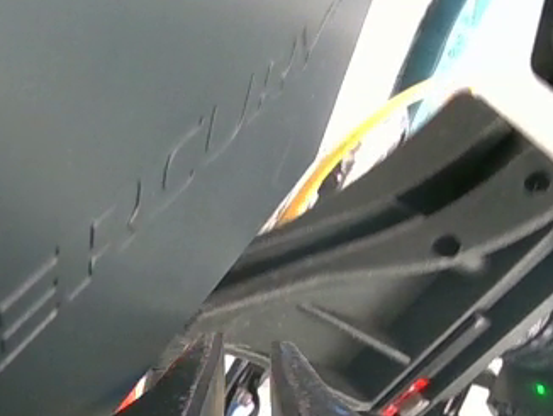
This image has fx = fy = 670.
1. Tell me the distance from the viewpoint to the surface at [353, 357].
22.8 cm, roughly.
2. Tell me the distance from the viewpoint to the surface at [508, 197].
20.4 cm, roughly.
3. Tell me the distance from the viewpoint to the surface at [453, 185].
22.1 cm, roughly.
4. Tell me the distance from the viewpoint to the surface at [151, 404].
9.6 cm, roughly.
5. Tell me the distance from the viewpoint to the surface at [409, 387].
22.1 cm, roughly.
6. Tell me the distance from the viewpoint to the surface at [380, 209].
21.4 cm, roughly.
